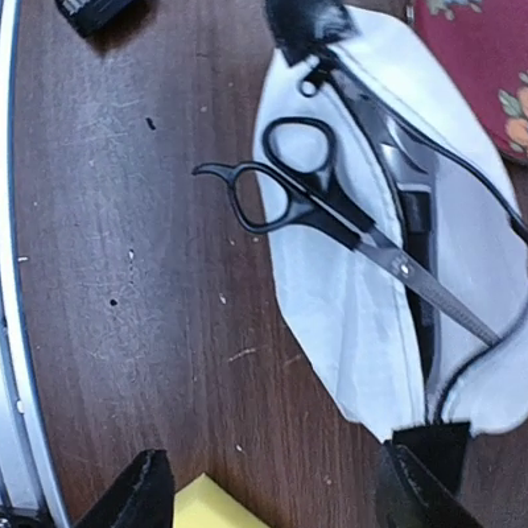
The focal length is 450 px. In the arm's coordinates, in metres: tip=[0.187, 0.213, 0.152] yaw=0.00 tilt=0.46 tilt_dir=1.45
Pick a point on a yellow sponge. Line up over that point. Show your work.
Yellow sponge: pixel (211, 524)
Where the gripper would land: (256, 345)
Gap right in the image ≈ -0.028 m
Gap up in the image ≈ -0.097 m
Image right, in the arm's axes = (cos(yaw), sin(yaw)) = (cos(0.00), sin(0.00)) = (1.000, 0.000)
Image up, in the arm's axes = (-sin(yaw), cos(yaw)) = (0.000, 1.000)
Move = gap right · image right + gap up · image up = -0.028 · (1.000, 0.000) + (-0.097) · (0.000, 1.000) = (-0.028, -0.097) m
Target = tip + move = (0.187, 0.213) + (-0.028, -0.097) = (0.159, 0.116) m
Distance to move = √((-0.028)² + (-0.097)²) = 0.101 m
Lined up before the move (within 0.02 m)? 0.101 ≥ 0.02, so no
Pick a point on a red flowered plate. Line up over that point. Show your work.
Red flowered plate: pixel (507, 24)
Where the gripper would land: (256, 345)
Gap right in the image ≈ 0.163 m
Gap up in the image ≈ 0.192 m
Image right, in the arm's axes = (cos(yaw), sin(yaw)) = (cos(0.00), sin(0.00)) = (1.000, 0.000)
Image up, in the arm's axes = (-sin(yaw), cos(yaw)) = (0.000, 1.000)
Move = gap right · image right + gap up · image up = 0.163 · (1.000, 0.000) + 0.192 · (0.000, 1.000) = (0.163, 0.192) m
Target = tip + move = (0.187, 0.213) + (0.163, 0.192) = (0.350, 0.405) m
Distance to move = √(0.163² + 0.192²) = 0.252 m
Lined up before the move (within 0.02 m)? 0.252 ≥ 0.02, so no
